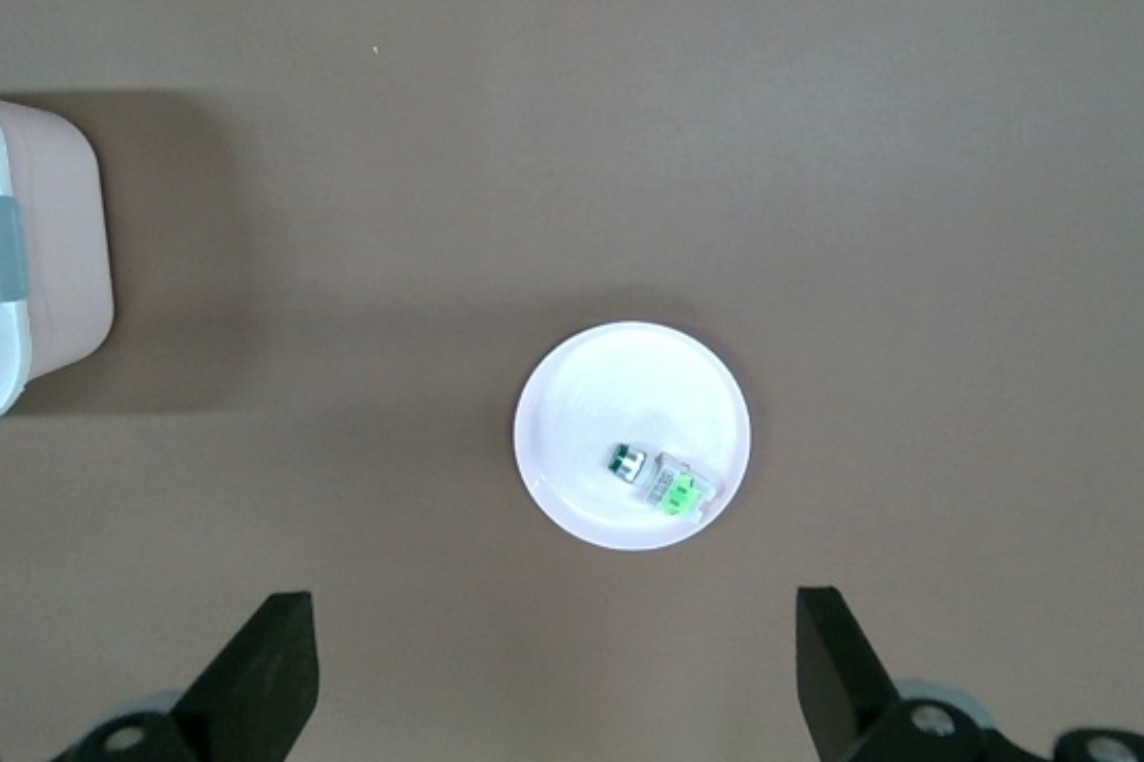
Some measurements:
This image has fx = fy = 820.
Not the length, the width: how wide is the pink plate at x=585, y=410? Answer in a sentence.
The true width of the pink plate at x=585, y=410 is 18.6 cm.
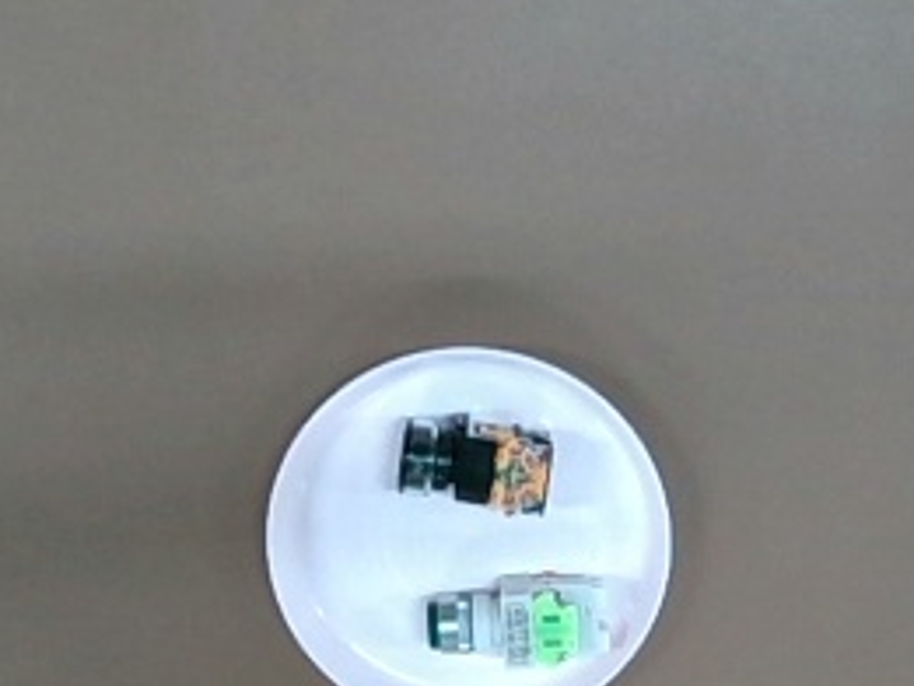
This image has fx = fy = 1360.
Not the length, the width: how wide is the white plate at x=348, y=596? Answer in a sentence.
The true width of the white plate at x=348, y=596 is 18.6 cm.
